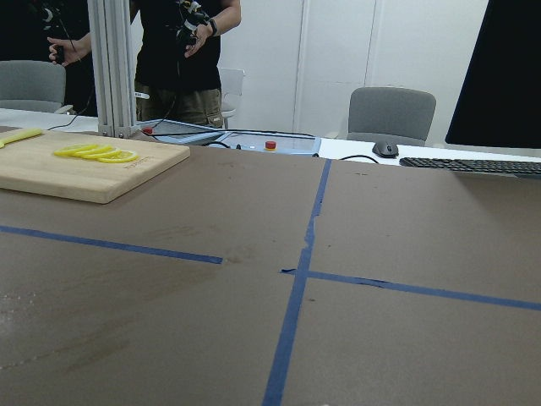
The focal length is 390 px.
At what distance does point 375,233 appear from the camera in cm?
42.2

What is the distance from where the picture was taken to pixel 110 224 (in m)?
0.404

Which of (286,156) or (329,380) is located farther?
(286,156)

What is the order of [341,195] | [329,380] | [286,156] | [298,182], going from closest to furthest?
[329,380], [341,195], [298,182], [286,156]

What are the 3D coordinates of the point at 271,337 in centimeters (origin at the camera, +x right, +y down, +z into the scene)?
(0.0, 9.0, 25.9)

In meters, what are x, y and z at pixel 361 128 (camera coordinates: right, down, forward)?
(0.497, -0.407, 2.162)

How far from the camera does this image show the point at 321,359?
243mm

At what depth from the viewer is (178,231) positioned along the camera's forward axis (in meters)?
0.399

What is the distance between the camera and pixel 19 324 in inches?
10.10

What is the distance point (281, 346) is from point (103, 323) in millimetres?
120

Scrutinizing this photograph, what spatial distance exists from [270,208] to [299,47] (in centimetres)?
218.8

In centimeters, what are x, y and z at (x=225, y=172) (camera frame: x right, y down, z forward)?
(-7.0, -4.3, 59.1)

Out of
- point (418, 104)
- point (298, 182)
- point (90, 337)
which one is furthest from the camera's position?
point (418, 104)

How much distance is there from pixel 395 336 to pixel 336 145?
105.4 centimetres

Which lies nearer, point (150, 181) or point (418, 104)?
point (150, 181)

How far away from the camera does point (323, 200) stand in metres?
0.504

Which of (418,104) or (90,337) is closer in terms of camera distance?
(90,337)

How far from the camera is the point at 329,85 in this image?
248.2cm

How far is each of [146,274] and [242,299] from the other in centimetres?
8.5

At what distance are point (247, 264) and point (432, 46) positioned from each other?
7.861 ft

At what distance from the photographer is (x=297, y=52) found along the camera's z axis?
8.000 ft

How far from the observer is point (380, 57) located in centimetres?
237.6

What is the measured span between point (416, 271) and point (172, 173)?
0.367 m
